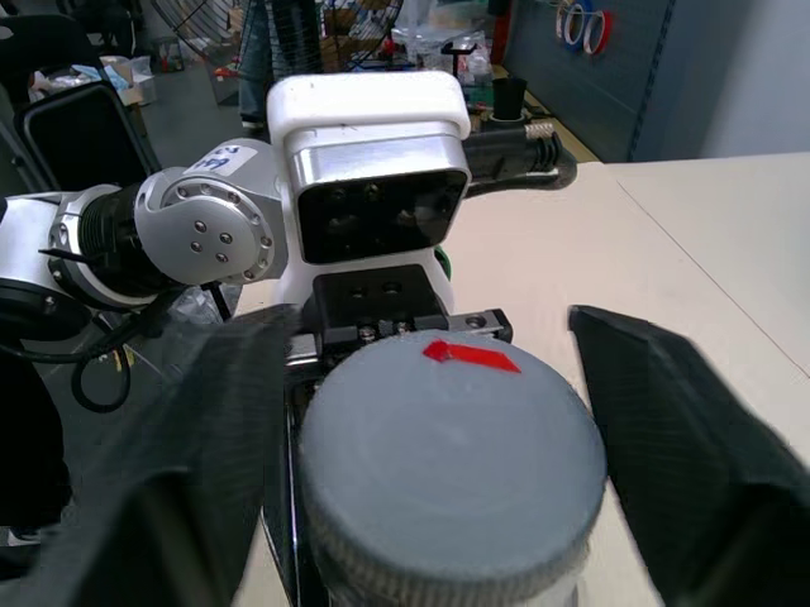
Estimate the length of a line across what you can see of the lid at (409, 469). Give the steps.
Physical size ≈ 4.5 cm
Opposite edges: (298, 469), (605, 469)
Size in the image = 605 - 298 = 307 px
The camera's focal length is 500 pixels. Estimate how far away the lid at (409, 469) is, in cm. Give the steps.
Distance from the camera = focal length × physical size / size in the image = 500 × 4.5 / 307 = 7.3 cm
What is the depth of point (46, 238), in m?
0.252
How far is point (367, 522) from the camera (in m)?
0.064
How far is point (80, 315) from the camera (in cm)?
26.6
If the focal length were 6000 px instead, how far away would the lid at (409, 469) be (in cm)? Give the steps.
Distance from the camera = focal length × physical size / size in the image = 6000 × 4.5 / 307 = 87.9 cm
